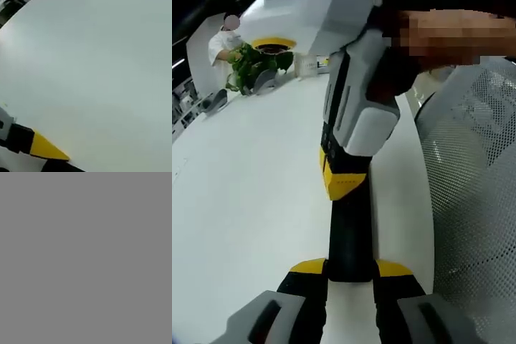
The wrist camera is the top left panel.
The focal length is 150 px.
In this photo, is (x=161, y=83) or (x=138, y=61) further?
(x=138, y=61)

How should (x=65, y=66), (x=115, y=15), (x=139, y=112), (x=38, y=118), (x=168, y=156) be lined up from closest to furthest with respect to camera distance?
(x=168, y=156)
(x=139, y=112)
(x=38, y=118)
(x=65, y=66)
(x=115, y=15)

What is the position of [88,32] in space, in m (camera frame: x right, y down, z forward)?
(0.001, -0.097, 0.254)

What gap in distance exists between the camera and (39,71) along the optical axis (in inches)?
9.85

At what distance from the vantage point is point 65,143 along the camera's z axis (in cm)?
16.1

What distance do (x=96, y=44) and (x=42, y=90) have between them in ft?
0.359

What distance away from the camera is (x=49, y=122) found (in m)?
0.186

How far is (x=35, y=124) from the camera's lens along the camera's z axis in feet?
0.632

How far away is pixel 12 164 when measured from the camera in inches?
6.84

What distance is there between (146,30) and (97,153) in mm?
191

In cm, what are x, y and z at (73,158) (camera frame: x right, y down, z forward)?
(-1.6, 7.8, 14.8)

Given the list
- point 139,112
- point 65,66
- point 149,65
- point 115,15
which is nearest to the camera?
point 139,112

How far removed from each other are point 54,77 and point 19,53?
0.164 metres

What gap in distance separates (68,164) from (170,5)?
316 millimetres

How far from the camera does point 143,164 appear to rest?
117mm

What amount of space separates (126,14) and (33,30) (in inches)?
9.69

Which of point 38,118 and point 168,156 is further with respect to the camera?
point 38,118

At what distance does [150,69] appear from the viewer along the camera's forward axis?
0.550 ft

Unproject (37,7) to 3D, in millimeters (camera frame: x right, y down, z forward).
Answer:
(-194, -304, 483)

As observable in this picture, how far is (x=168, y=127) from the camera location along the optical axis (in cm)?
12.6

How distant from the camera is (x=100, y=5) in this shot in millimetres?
299
